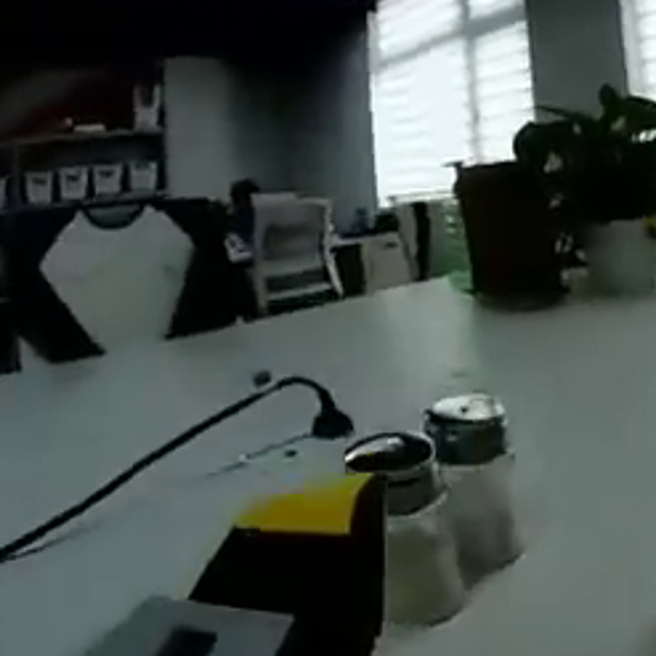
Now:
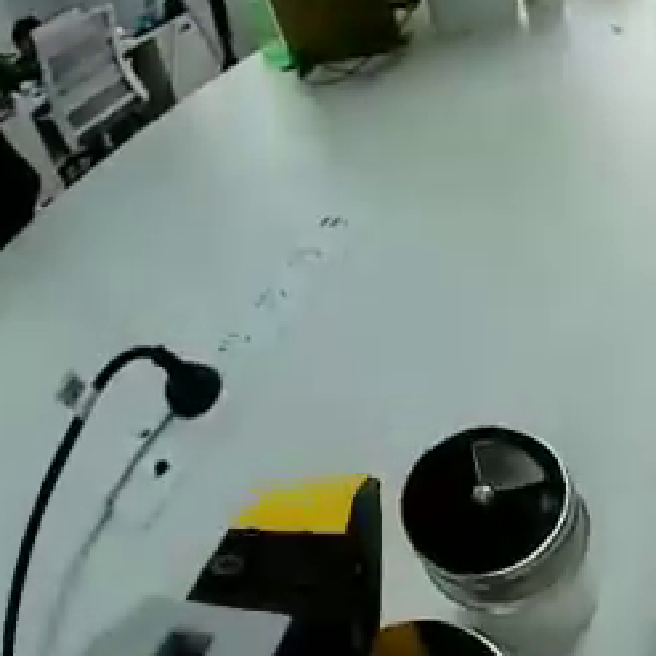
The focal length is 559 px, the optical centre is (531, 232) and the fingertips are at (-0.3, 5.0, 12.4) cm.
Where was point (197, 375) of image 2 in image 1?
[341, 415]
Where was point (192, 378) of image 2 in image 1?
[337, 414]
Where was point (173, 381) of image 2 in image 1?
[323, 415]
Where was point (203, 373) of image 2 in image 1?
[345, 416]
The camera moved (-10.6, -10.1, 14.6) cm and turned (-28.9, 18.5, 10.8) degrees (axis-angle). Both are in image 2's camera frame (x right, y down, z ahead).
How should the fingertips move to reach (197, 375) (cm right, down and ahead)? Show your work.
Same point in image 1: (341, 415)
Lens distortion: large, but it mostly cancels out here
Corrected for the turn = (341, 415) rotated by (28.9, -18.5, -10.8) degrees = (139, 186)
Disparity in y = 186 - 375 = -189 px
Pixels from centre = 186 - 232 = -46 px
Depth = (focal length * move down - pixels from centre * move ahead) / disparity = (559 * (-10.1) - (-46) * 14.6) / (-189) = (-5645.9 - (-671.6)) / (-189) = -4974.3 / (-189) = 26.3 cm
Right of the camera ≈ -18.6 cm
Down from the camera ≈ 8.0 cm
From the fingertips = (right, down, depth) - fingertips = (-18.6, 8.0, 26.3) - (-0.3, 5.0, 12.4) = (-18.3, 3.0, 13.9) cm
Between the fingers? no
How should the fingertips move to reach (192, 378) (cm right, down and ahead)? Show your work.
Same point in image 1: (337, 414)
Lens distortion: large, but it mostly cancels out here
Corrected for the turn = (337, 414) rotated by (28.9, -18.5, -10.8) degrees = (134, 186)
Disparity in y = 186 - 378 = -192 px
Pixels from centre = 186 - 232 = -46 px
Depth = (focal length * move down - pixels from centre * move ahead) / disparity = (559 * (-10.1) - (-46) * 14.6) / (-192) = (-5645.9 - (-671.6)) / (-192) = -4974.3 / (-192) = 25.9 cm
Right of the camera ≈ -18.7 cm
Down from the camera ≈ 8.0 cm
From the fingertips = (right, down, depth) - fingertips = (-18.7, 8.0, 25.9) - (-0.3, 5.0, 12.4) = (-18.4, 3.0, 13.5) cm
Between the fingers? no
